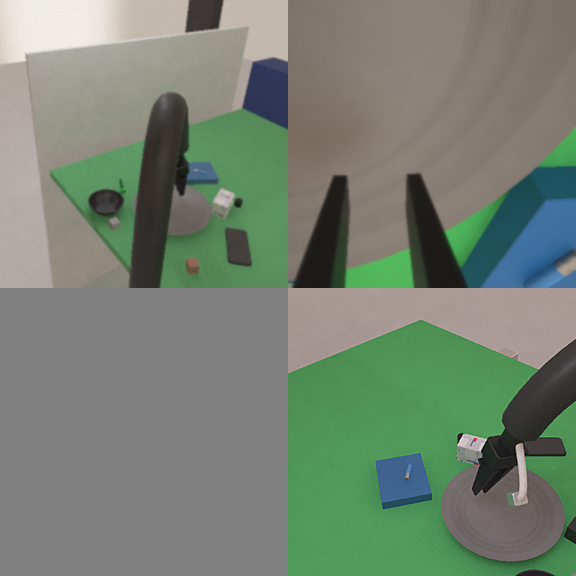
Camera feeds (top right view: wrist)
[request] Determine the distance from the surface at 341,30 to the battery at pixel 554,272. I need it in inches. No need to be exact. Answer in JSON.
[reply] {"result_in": 8}
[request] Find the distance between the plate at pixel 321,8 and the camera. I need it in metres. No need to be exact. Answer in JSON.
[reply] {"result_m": 0.11}
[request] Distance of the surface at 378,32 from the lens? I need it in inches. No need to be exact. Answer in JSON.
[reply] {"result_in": 5}
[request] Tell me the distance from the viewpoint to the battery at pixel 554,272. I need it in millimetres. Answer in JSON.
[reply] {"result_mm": 251}
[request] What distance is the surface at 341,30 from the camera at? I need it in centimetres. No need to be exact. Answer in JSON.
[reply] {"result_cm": 12}
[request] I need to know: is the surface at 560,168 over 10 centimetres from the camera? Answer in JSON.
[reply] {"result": true}
